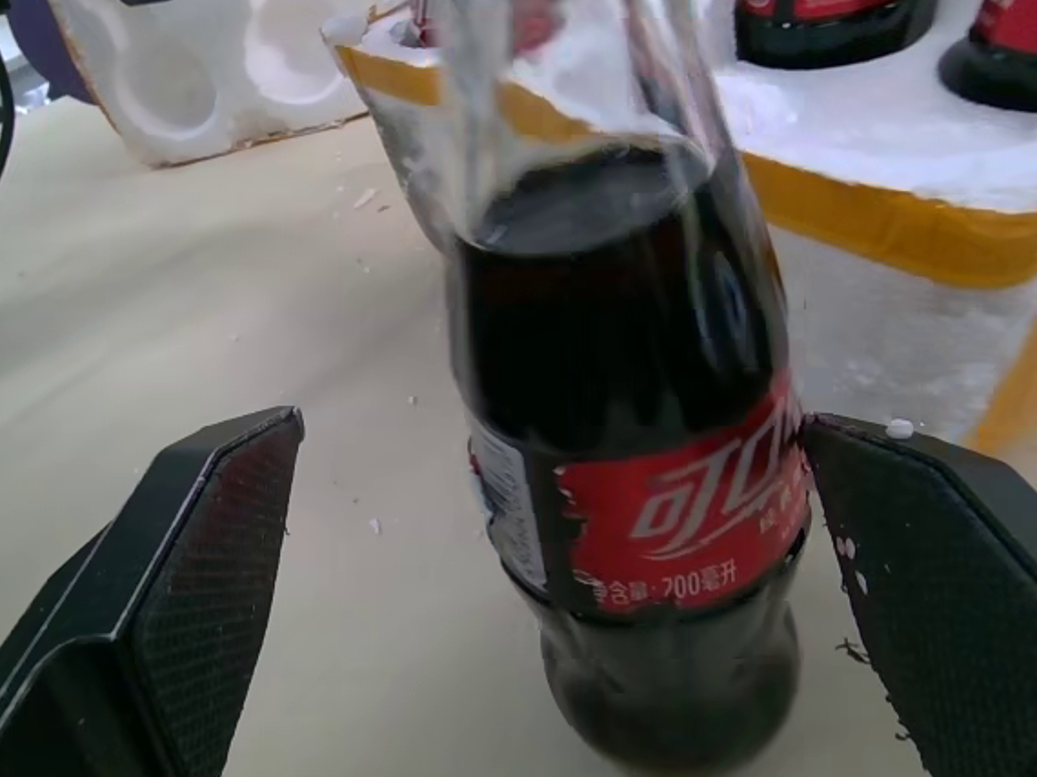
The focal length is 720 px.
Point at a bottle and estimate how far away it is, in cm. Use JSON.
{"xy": [619, 301], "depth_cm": 8.4}
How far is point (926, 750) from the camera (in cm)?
7.2
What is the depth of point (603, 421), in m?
0.089
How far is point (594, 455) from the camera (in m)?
0.091
